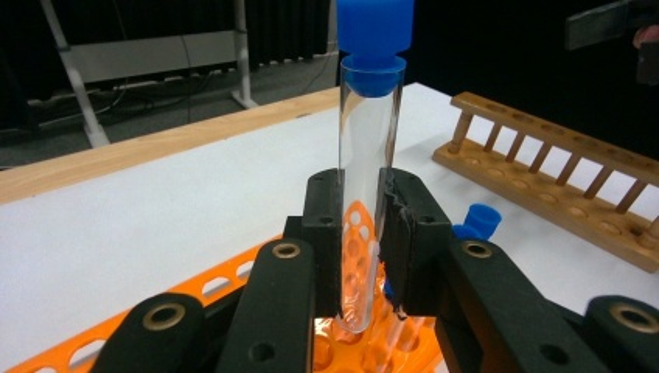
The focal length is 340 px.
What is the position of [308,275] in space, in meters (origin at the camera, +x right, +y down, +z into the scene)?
(-0.004, 0.017, 0.064)

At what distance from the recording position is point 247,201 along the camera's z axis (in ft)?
1.119

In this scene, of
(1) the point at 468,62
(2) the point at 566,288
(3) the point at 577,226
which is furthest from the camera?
(1) the point at 468,62

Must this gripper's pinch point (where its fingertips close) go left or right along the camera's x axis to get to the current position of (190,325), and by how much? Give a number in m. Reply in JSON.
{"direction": "left", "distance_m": 0.033}

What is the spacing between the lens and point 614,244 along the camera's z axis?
1.053ft

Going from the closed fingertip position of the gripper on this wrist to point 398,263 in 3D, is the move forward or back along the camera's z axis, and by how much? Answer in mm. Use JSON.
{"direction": "back", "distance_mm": 32}

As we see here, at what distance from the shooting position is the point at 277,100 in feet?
6.456

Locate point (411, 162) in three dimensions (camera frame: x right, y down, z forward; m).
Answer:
(0.103, -0.031, 0.425)

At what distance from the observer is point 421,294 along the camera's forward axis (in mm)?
80

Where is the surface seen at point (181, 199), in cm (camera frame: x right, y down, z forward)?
(-14.7, 1.2, 33.4)

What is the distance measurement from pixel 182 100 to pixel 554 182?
6.316ft

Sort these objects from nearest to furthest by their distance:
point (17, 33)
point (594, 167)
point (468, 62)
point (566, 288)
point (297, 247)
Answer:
point (297, 247) < point (566, 288) < point (594, 167) < point (468, 62) < point (17, 33)

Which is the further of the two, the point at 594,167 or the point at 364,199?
the point at 594,167

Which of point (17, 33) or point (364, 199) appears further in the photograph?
point (17, 33)

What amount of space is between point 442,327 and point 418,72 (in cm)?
127.3

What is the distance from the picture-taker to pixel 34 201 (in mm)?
315

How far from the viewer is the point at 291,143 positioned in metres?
0.435

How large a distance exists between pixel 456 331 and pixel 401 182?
38 millimetres

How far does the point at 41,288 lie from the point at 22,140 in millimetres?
1672

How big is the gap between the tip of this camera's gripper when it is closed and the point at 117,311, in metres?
0.217

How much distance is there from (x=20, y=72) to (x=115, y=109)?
0.392m

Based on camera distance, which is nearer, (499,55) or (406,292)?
(406,292)

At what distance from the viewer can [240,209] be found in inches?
13.02

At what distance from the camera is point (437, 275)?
0.077 meters

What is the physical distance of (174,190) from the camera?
344mm

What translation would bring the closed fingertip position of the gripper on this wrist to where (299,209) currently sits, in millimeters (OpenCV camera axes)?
(-40, 14, 223)

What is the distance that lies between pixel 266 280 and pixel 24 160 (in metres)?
1.778
